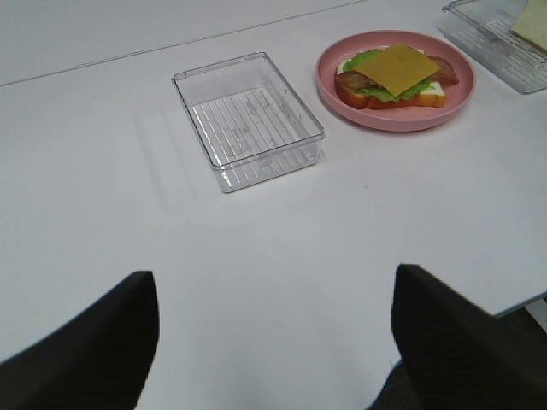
**Along the gripper's axis, how far is the plate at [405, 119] ahead of the jaws in metres? Return JSON.**
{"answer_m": 0.408}

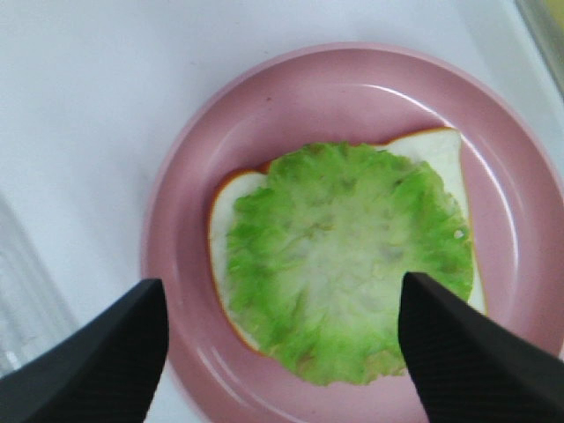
**Along the gripper's axis, how far is the plate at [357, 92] ahead of the jaws in metres? Return JSON.**
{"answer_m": 0.126}

